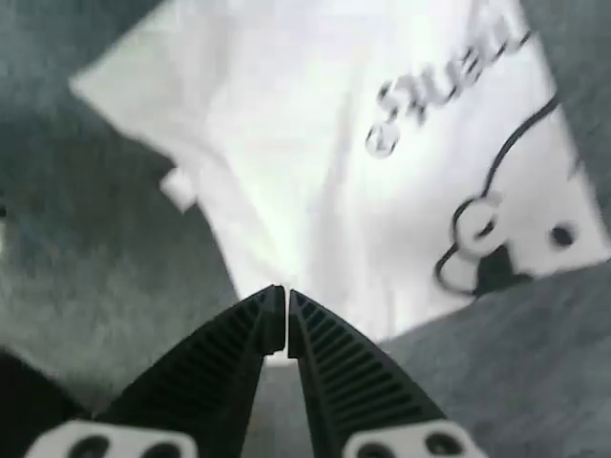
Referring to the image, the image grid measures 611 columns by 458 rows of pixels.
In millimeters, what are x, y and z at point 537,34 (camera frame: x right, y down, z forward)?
(91, -80, 176)

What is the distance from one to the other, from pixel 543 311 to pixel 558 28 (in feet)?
0.450

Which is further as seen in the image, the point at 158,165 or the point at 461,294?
the point at 461,294

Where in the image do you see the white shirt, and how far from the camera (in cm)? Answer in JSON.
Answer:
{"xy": [382, 161], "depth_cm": 19.5}

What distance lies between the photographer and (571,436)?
0.865ft

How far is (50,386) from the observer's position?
0.245 m

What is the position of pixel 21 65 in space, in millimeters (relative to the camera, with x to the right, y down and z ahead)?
(-121, -68, 177)

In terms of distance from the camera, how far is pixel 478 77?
182mm

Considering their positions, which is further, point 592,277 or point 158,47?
point 592,277

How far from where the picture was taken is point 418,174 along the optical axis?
19.7 cm

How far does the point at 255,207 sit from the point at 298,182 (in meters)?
0.024

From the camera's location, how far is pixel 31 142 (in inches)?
7.46

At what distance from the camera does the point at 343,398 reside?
0.289 feet

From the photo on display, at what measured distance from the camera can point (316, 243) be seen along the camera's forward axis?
21.0 cm

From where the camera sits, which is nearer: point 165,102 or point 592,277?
point 165,102

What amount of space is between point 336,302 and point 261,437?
0.108 metres

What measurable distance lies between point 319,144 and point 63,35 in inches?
4.42

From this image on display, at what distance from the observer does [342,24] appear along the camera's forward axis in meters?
0.173
